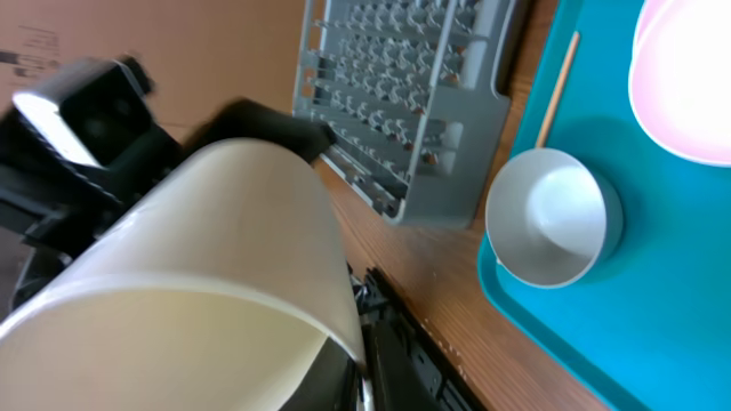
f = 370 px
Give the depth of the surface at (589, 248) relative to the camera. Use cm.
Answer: 32 cm
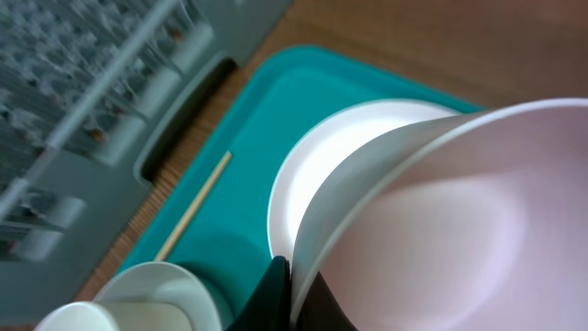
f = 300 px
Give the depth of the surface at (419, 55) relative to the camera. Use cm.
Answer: 27 cm
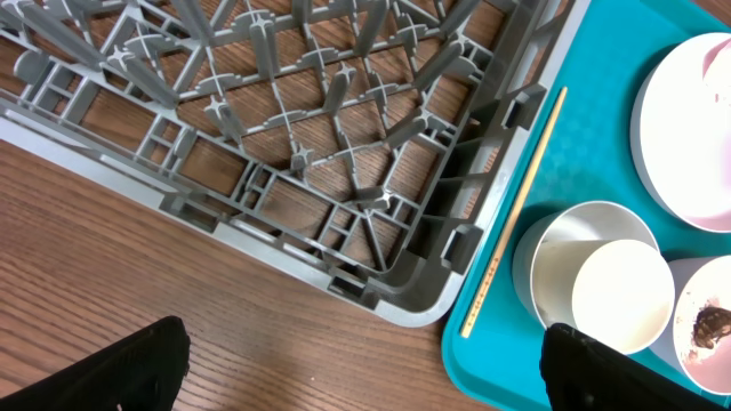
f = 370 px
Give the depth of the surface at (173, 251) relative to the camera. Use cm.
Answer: 28 cm
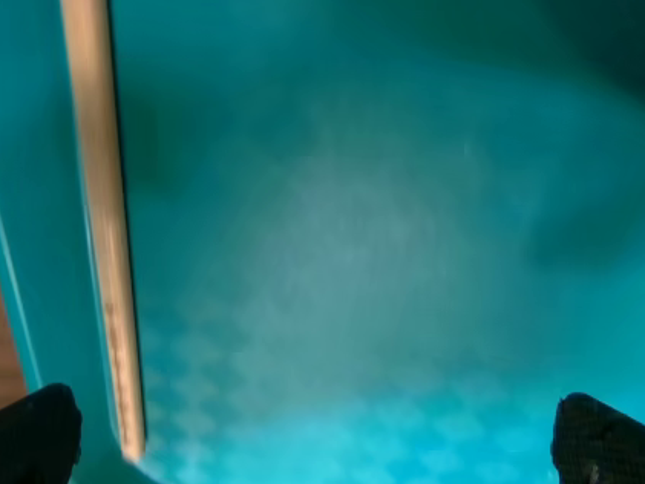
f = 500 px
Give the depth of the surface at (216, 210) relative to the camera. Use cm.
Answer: 12 cm
